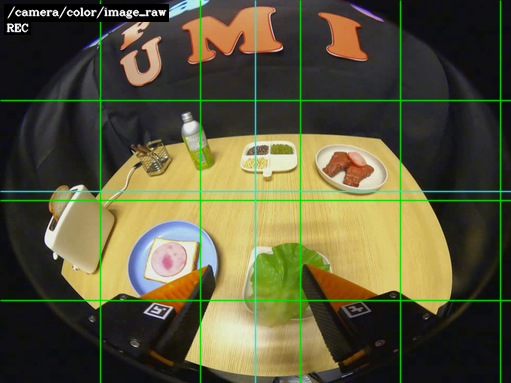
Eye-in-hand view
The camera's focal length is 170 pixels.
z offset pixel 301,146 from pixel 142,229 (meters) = 0.170
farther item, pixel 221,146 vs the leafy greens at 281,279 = pixel 221,146
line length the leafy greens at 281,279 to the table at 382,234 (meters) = 0.251
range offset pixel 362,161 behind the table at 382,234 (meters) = 0.120
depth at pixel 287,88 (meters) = 0.526
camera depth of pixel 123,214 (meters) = 0.419
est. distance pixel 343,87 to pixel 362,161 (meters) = 0.356
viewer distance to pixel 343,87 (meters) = 0.460
